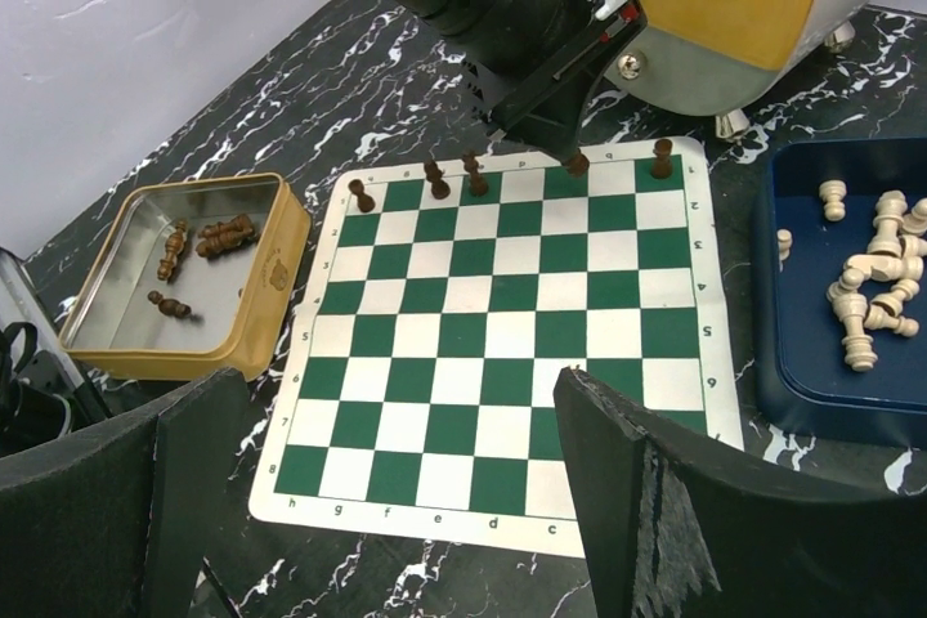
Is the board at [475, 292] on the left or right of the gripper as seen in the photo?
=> Right, no doubt.
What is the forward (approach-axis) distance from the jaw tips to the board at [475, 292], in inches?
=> Approximately 8.6in.
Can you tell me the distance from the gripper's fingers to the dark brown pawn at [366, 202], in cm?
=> Looks like 39.3cm.
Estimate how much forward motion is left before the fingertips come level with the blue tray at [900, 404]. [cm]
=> The blue tray at [900, 404] is 5.9cm ahead.
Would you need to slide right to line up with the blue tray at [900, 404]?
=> Yep.
